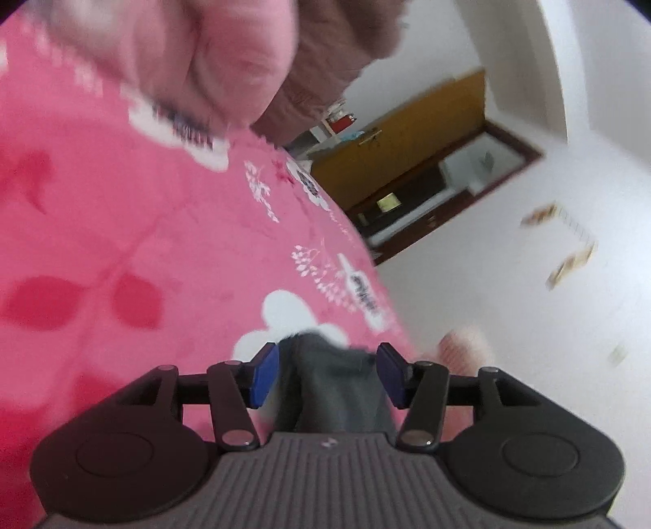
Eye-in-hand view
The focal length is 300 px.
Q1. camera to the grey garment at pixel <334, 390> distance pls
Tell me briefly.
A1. The camera is 0.25 m from the grey garment at pixel <334, 390>.

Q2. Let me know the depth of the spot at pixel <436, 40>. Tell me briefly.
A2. The depth is 1.84 m.

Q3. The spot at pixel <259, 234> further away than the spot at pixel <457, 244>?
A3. no

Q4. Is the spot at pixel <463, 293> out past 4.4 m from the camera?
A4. no

